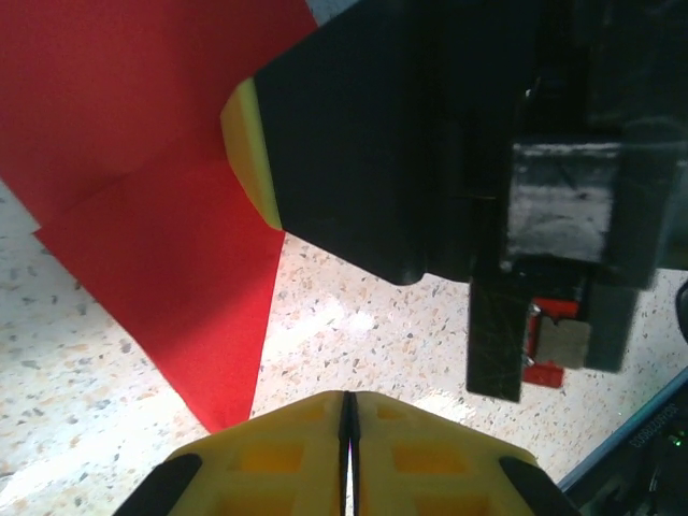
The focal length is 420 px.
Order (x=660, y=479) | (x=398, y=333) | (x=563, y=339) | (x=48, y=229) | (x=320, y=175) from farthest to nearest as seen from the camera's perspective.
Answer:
(x=660, y=479)
(x=398, y=333)
(x=48, y=229)
(x=320, y=175)
(x=563, y=339)

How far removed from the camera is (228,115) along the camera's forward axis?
10.6 cm

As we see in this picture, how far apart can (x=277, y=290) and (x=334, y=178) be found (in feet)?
0.213

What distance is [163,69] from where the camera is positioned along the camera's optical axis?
0.380 feet

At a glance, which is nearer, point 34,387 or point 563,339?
point 563,339

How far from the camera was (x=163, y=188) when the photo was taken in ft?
0.399

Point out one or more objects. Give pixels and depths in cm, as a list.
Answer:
- creased paper [141, 215]: 12.0 cm

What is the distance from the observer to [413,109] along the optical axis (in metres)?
0.077

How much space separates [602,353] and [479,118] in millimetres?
45

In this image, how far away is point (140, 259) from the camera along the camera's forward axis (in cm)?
12.2

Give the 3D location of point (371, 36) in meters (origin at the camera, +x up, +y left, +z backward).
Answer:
(0.039, -0.005, -0.073)

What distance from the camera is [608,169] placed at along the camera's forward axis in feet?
0.150

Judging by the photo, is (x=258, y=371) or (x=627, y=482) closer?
(x=258, y=371)

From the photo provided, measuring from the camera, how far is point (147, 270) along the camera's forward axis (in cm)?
12.4

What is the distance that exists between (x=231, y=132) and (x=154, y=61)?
1.27 inches

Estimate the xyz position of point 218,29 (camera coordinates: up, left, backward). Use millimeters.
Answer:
(66, 36, -120)

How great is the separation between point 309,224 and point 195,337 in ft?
0.207

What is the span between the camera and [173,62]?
11.6 cm
